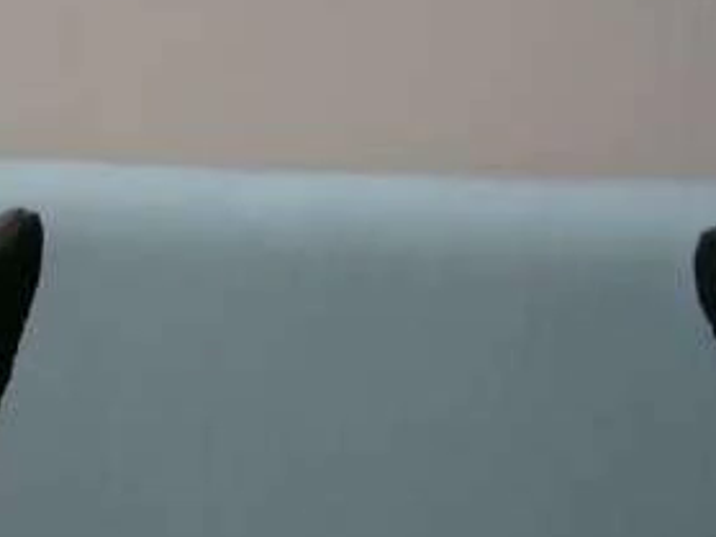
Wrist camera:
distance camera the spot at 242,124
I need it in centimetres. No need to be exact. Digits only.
52
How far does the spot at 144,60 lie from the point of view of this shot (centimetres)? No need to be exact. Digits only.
53
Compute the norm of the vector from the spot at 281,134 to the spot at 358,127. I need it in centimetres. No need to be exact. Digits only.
5
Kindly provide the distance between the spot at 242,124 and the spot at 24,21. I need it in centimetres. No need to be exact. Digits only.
16
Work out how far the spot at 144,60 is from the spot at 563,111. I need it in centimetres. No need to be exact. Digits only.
27
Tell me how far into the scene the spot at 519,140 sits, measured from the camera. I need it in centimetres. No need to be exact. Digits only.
52
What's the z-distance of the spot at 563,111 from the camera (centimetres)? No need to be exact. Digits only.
51
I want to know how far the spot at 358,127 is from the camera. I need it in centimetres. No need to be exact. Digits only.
52
